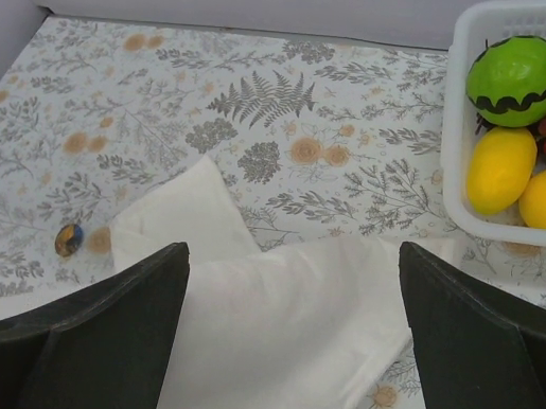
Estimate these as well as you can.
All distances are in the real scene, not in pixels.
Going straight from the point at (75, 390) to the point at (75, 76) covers 0.739 meters.
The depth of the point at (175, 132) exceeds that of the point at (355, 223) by 0.130 meters.
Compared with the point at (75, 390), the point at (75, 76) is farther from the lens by 0.631 meters.
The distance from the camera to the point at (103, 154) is 0.614 meters.
